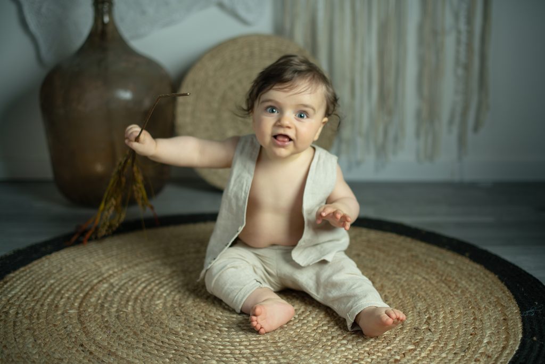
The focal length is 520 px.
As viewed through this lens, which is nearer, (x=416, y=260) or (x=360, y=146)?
(x=416, y=260)

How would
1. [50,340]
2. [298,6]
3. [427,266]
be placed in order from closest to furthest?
1. [50,340]
2. [427,266]
3. [298,6]

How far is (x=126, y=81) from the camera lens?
1.50 m

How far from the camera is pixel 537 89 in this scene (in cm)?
183

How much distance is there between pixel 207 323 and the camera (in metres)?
0.86

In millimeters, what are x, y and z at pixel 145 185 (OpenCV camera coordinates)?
(-395, 12, 1625)

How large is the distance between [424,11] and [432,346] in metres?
1.30

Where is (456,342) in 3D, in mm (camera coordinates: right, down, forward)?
(278, 243, 790)

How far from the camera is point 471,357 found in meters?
0.75

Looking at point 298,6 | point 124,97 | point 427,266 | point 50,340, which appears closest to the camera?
point 50,340

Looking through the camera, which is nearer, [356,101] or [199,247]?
[199,247]

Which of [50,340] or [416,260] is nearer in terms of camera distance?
[50,340]

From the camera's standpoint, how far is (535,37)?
1.78 metres

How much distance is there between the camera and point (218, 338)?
0.81 meters

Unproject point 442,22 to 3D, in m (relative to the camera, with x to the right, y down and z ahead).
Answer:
(0.57, -0.54, 1.76)

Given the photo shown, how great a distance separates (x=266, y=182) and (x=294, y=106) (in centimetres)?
16

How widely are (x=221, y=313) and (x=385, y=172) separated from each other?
1.17 metres

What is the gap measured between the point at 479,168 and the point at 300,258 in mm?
1201

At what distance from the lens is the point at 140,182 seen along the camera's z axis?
1.14 metres

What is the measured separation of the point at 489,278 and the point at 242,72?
1043 mm

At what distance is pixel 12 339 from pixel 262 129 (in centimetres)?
50

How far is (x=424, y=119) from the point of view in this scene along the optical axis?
1.83 meters

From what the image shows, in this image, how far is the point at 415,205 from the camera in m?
1.61
